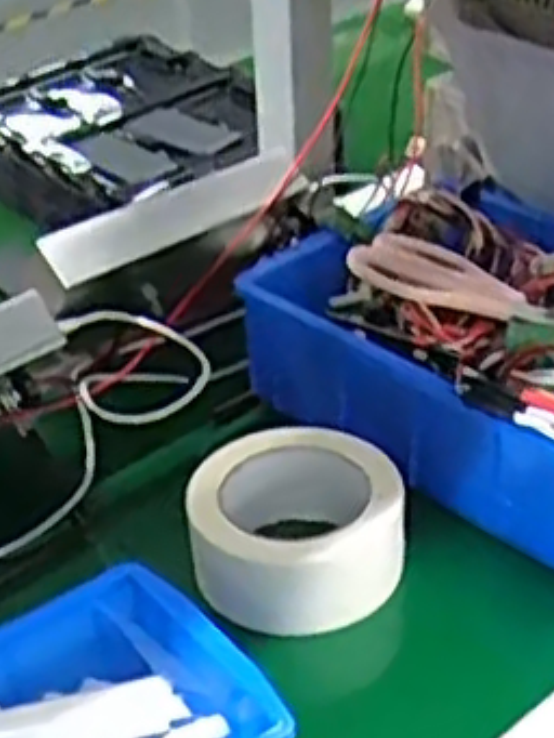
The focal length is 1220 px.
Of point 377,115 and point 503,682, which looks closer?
point 503,682

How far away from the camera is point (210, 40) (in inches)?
41.64

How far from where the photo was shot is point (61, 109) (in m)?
1.056

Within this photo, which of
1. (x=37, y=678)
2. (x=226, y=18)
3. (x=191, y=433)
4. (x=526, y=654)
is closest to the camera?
(x=37, y=678)

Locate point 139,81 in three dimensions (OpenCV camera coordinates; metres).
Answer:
(-0.121, -0.250, 1.122)

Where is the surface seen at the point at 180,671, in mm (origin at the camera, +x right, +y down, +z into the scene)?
(-44, 137, 538)

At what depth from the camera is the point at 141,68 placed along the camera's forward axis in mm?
1111

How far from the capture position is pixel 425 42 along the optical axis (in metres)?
0.881

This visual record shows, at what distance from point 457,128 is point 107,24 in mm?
367

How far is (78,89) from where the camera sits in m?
1.096

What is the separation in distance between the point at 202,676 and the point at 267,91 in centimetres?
48.6

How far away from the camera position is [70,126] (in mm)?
1031

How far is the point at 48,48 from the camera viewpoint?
115.1 centimetres

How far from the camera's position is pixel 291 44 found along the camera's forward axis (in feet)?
2.785

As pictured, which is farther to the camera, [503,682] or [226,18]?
[226,18]

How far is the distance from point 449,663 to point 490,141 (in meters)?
0.382

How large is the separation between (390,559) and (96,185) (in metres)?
0.429

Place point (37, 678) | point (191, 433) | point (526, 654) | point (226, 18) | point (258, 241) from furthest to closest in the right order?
point (226, 18), point (258, 241), point (191, 433), point (526, 654), point (37, 678)

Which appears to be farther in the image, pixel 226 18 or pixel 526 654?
pixel 226 18

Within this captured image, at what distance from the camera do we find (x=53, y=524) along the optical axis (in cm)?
68.0

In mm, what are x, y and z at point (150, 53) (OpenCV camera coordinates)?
(-109, -269, 1102)

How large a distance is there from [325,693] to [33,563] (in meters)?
0.180

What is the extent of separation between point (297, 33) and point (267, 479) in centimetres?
32.4
